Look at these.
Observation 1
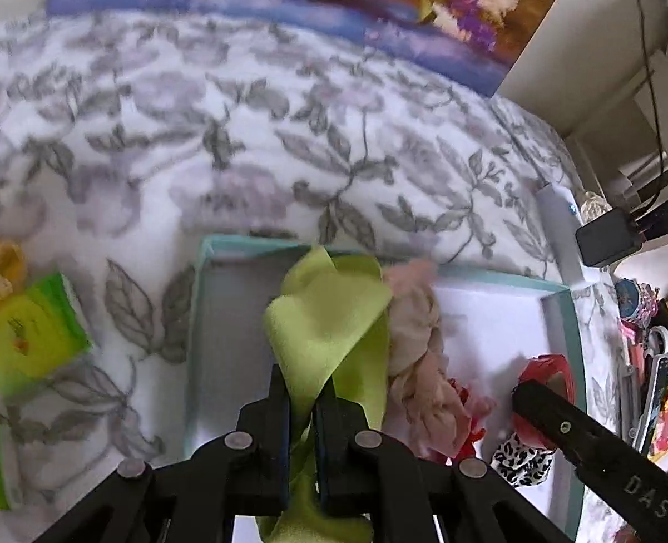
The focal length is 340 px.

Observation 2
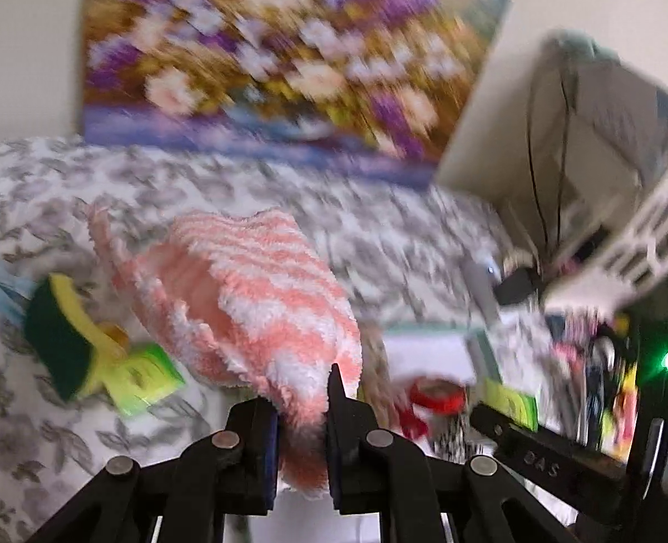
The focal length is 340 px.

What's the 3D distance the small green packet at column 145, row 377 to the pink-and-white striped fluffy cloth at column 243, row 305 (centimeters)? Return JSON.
{"value_cm": 20.7}
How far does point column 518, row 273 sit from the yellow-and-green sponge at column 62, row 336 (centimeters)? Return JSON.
{"value_cm": 50.6}
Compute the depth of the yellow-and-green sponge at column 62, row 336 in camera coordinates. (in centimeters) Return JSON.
{"value_cm": 20.2}
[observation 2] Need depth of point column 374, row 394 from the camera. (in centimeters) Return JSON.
{"value_cm": 28.2}
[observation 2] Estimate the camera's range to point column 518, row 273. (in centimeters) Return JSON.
{"value_cm": 40.9}
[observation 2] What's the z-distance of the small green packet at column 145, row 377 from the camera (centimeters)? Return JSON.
{"value_cm": 24.1}
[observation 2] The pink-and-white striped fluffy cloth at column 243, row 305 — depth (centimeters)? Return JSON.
{"value_cm": 9.7}
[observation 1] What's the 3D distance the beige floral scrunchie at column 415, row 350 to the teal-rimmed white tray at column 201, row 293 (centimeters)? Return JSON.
{"value_cm": 11.3}
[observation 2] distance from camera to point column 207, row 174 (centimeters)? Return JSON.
{"value_cm": 44.7}
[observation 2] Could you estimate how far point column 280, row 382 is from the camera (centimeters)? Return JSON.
{"value_cm": 9.4}
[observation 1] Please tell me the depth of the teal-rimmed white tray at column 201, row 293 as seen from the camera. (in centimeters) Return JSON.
{"value_cm": 17.1}
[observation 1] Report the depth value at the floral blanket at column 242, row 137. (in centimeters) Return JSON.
{"value_cm": 22.6}
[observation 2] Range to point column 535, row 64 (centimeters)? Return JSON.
{"value_cm": 46.9}
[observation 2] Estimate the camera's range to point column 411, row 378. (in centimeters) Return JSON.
{"value_cm": 35.5}
